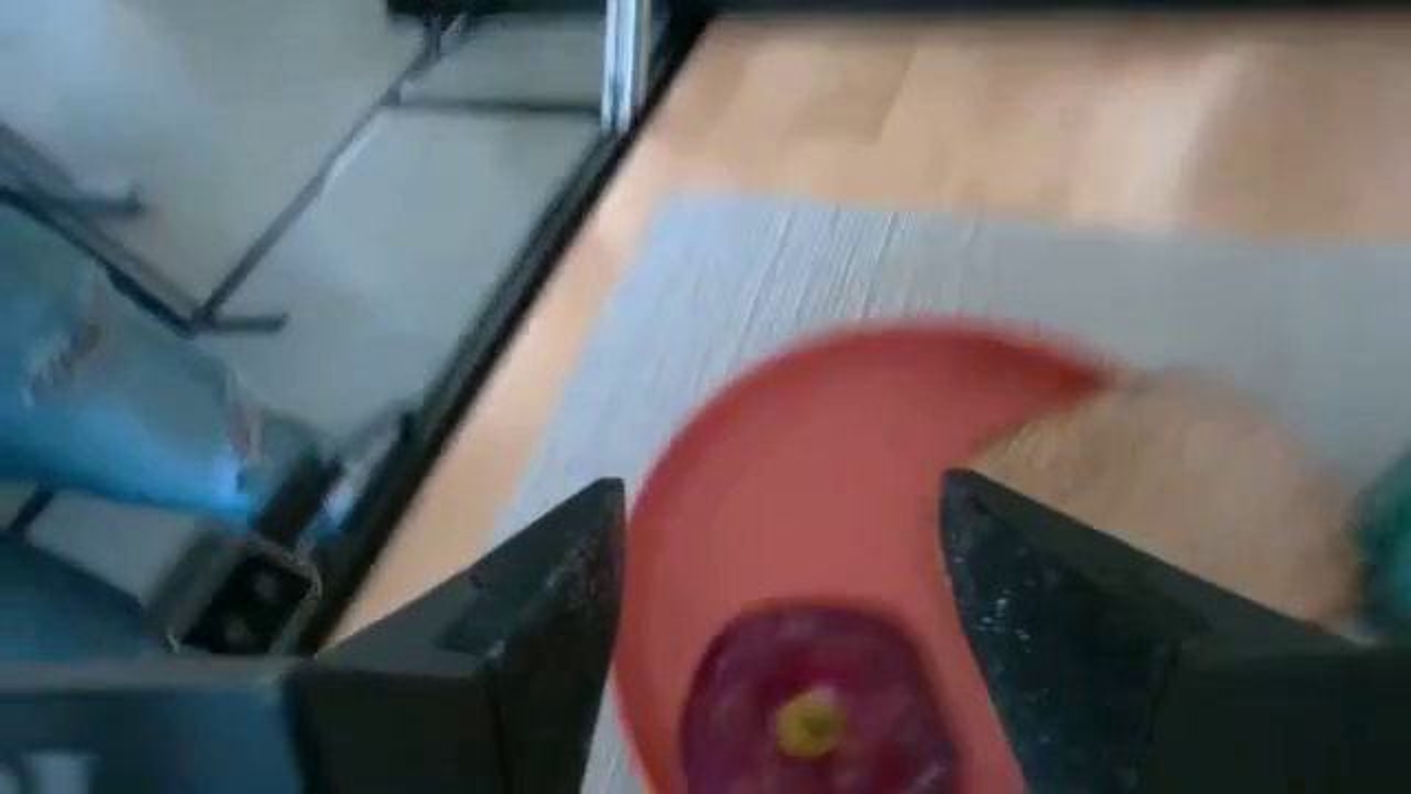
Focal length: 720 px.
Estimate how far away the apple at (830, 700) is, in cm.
16.6
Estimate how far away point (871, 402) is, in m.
0.270
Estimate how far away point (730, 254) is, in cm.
36.1
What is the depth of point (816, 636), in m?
0.165
